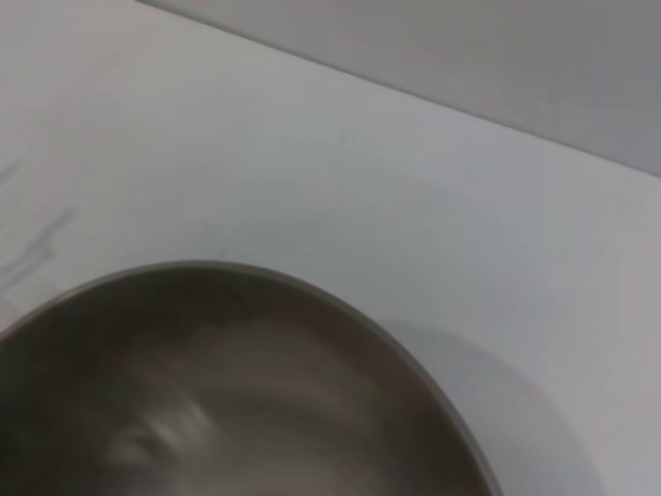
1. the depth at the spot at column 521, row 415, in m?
0.315m
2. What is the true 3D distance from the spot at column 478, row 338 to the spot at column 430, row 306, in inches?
1.2in
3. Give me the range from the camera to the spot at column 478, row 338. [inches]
13.3in
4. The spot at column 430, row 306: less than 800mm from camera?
Yep
